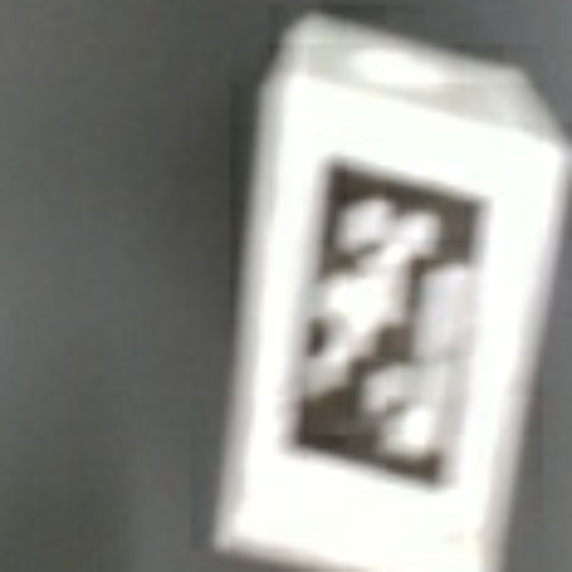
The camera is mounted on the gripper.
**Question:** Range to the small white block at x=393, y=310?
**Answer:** I'd say 8.6 cm.

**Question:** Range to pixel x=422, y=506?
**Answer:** I'd say 9.0 cm.

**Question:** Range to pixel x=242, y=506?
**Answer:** I'd say 9.1 cm.

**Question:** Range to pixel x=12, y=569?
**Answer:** I'd say 12.9 cm.

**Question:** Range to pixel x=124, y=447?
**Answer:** I'd say 12.4 cm.

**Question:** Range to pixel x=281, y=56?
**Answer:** I'd say 11.2 cm.

